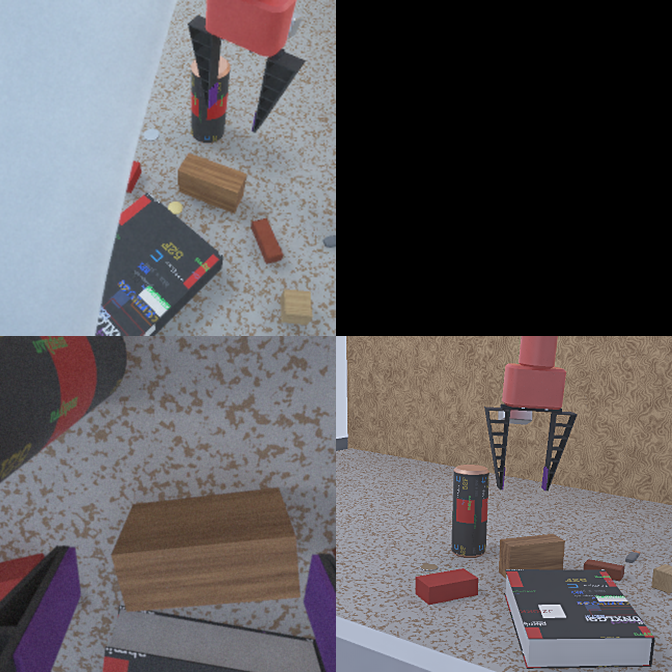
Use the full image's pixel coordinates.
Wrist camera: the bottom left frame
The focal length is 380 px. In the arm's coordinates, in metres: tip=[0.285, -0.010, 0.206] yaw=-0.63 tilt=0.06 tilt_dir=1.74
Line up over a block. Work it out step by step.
Block: pixel (207, 551)
Going straight down, the gripper lands at: (205, 442)
Offset right in the image: about 0.004 m
Offset up in the image: about -0.036 m
Image right, in the arm's axes = (cos(yaw), sin(yaw)) = (cos(-0.63), sin(-0.63)) = (0.808, -0.589)
Image up, in the arm's axes = (-sin(yaw), cos(yaw)) = (0.589, 0.808)
Move = offset right * image right + offset up * image up = 0.004 * (0.808, -0.589) + (-0.036) * (0.589, 0.808) = (-0.018, -0.031) m
Target = tip + move = (0.285, -0.010) + (-0.018, -0.031) = (0.267, -0.041) m
Length of the move = sqrt((-0.018)^2 + (-0.031)^2) = 0.036 m
Lined up to begin with (within 0.02 m)? 0.036 >= 0.02, so no
